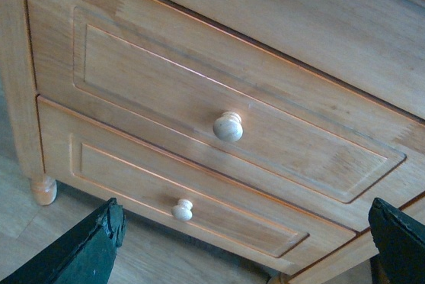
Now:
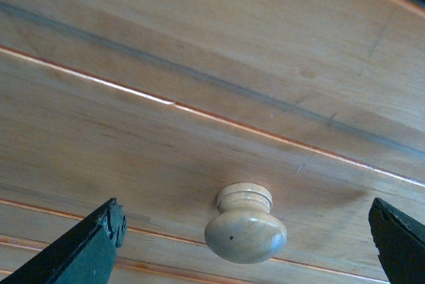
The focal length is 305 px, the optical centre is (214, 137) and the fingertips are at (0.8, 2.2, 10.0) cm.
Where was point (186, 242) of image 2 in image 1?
[207, 145]
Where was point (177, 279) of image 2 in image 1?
[203, 173]
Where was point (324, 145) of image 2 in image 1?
[256, 96]
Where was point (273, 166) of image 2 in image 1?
[239, 104]
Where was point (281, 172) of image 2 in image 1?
[243, 107]
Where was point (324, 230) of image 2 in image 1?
[267, 142]
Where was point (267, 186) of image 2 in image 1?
[239, 114]
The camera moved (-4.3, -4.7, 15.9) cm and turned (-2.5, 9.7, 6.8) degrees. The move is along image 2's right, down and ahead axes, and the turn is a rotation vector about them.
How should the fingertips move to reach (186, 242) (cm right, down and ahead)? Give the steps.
Same point in image 1: (207, 145)
Lens distortion: small
With the camera's turn undone = (207, 145) rotated by (2.5, -9.7, -6.8) degrees = (155, 136)
Disparity in y = 136 - 242 = -106 px
Pixels from centre = 136 - 137 = -1 px
Depth = (focal length * move down - pixels from centre * move ahead) / disparity = (305 * (-4.7) - (-1) * 15.9) / (-106) = (-1433.5 - (-15.9)) / (-106) = -1417.6 / (-106) = 13.4 cm
Right of the camera = (x - centre x) * depth / focal length = (186 - 214) * 13.4 / 305 = -1.2 cm
Down from the camera = (y - centre y) * depth / focal length = (242 - 137) * 13.4 / 305 = 4.6 cm
From the fingertips = (right, down, depth) - fingertips = (-1.2, 4.6, 13.4) - (0.8, 2.2, 10.0) = (-2.0, 2.4, 3.4) cm
Is that point where the fingertips would close? no
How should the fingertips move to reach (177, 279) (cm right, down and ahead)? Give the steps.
Same point in image 1: (203, 173)
Lens distortion: small
With the camera's turn undone = (203, 173) rotated by (2.5, -9.7, -6.8) degrees = (154, 164)
Disparity in y = 164 - 279 = -115 px
Pixels from centre = 164 - 137 = 27 px
Depth = (focal length * move down - pixels from centre * move ahead) / disparity = (305 * (-4.7) - 27 * 15.9) / (-115) = (-1433.5 - 429.3) / (-115) = -1862.8 / (-115) = 16.2 cm
Right of the camera = (x - centre x) * depth / focal length = (177 - 214) * 16.2 / 305 = -2.0 cm
Down from the camera = (y - centre y) * depth / focal length = (279 - 137) * 16.2 / 305 = 7.5 cm
From the fingertips = (right, down, depth) - fingertips = (-2.0, 7.5, 16.2) - (0.8, 2.2, 10.0) = (-2.8, 5.3, 6.2) cm
Is that point where the fingertips would close? no
